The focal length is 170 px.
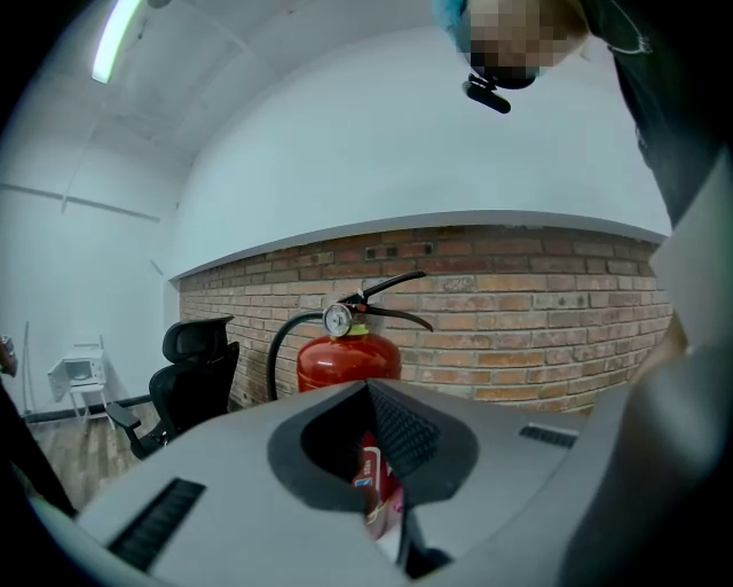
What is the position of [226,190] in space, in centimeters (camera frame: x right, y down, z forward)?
(-84.1, -62.5, 78.4)

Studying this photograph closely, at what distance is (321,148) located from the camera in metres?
0.52

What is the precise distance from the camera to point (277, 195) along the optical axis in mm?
589

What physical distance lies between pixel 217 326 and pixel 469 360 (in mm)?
893

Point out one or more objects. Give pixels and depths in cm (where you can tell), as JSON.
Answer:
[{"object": "extinguisher", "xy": [351, 357], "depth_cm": 16.8}, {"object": "brick wall", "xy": [538, 333]}]

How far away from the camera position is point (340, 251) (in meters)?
0.65

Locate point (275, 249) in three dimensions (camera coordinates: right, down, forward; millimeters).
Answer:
(-398, -198, 702)

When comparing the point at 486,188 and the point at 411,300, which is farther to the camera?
the point at 411,300

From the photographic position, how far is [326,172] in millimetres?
504

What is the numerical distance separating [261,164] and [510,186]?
100.3 centimetres

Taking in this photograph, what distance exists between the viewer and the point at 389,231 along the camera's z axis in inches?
22.92

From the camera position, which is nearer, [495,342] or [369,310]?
[369,310]

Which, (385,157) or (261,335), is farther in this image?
(261,335)

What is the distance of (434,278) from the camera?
52.9 centimetres

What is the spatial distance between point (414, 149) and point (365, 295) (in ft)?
1.58

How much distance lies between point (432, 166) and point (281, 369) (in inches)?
38.61

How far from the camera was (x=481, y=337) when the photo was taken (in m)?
0.47

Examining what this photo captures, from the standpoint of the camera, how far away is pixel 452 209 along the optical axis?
1.238 feet
